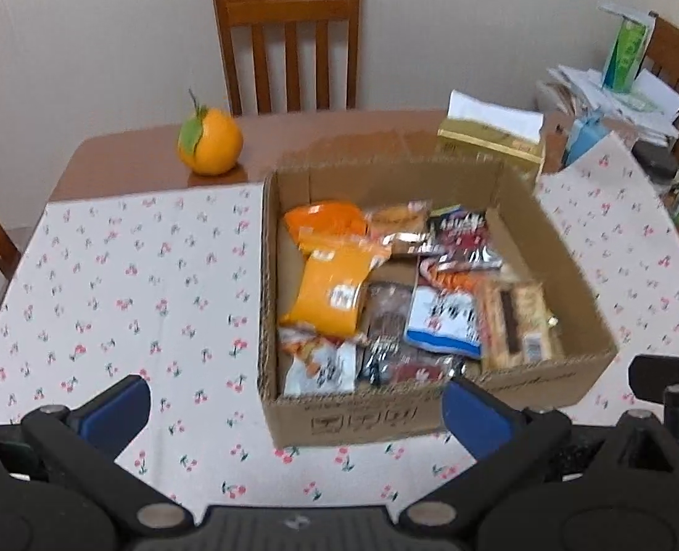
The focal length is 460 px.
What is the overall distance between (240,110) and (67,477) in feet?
4.13

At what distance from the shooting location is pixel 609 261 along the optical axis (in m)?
0.46

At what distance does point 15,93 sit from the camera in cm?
109.4

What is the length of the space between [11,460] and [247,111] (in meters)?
1.27

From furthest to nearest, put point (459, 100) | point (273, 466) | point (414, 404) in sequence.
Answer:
1. point (459, 100)
2. point (273, 466)
3. point (414, 404)

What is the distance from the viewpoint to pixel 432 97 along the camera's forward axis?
4.428 feet

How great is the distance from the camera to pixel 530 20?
1166mm

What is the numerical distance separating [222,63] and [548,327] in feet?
3.65

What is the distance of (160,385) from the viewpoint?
0.35 meters

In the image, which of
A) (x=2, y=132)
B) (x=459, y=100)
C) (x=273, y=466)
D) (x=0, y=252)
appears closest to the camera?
(x=273, y=466)

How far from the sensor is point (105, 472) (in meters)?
0.07

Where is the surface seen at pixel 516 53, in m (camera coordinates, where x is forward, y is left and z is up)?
(1.253, -0.573, 0.690)

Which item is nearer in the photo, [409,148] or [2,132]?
[409,148]

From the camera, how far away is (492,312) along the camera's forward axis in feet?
1.12

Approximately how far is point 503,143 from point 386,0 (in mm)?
856

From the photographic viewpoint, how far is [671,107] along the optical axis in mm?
1057

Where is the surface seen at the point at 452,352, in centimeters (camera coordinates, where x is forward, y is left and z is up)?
(33.8, -8.6, -5.8)

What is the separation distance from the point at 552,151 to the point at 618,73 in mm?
733

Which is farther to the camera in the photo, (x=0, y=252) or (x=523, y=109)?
(x=523, y=109)

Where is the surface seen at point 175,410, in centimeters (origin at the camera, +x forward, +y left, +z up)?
(33.3, 12.7, -10.7)

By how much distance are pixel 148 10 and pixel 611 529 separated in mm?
1350

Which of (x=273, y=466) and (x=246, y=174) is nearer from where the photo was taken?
(x=273, y=466)

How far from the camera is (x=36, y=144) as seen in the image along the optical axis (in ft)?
4.08
